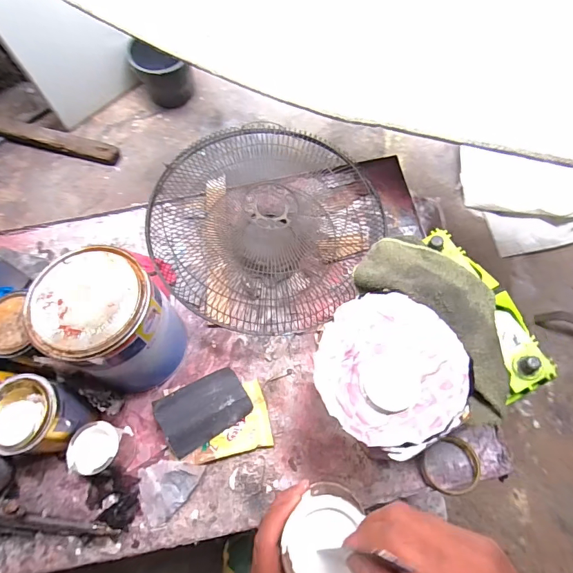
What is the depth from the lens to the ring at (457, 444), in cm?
59.9
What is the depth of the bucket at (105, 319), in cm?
61.4
